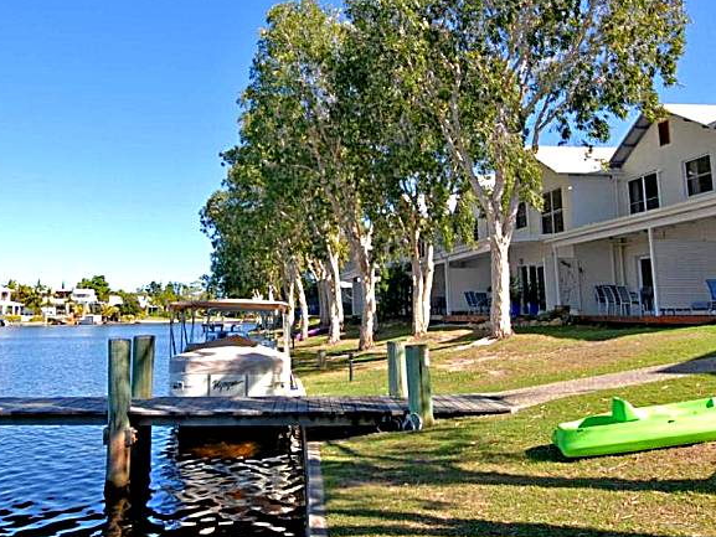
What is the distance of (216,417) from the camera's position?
1275 cm

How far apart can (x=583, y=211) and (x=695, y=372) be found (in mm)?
18599

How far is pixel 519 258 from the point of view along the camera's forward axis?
38.1m

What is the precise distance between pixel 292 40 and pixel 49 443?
57.0 feet

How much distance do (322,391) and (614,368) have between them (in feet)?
23.1

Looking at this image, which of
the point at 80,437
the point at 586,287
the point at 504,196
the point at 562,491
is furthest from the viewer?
the point at 586,287

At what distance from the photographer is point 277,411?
12.8 m

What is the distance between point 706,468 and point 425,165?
1761 cm

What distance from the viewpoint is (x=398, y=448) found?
10.9m

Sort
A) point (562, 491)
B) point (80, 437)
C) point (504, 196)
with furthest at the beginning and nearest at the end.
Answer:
point (504, 196) > point (80, 437) > point (562, 491)

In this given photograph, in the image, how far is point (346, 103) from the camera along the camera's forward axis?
2727 cm

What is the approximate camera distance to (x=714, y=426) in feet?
29.1

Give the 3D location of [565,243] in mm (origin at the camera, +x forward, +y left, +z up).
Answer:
(30785, -7783, 995)

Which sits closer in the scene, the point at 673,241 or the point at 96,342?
the point at 673,241

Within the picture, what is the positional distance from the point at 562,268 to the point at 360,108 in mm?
12153

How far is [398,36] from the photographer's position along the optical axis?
22.7 meters

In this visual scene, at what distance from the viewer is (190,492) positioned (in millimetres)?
13029

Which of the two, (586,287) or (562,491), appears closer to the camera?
(562,491)

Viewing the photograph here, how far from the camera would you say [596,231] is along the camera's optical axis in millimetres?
28239

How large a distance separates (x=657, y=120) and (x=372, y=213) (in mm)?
10639

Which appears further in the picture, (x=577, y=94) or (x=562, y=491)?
(x=577, y=94)

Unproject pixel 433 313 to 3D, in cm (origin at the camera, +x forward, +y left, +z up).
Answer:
(4567, -420, -244)

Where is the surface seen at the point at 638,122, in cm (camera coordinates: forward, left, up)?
(2892, -998, 528)
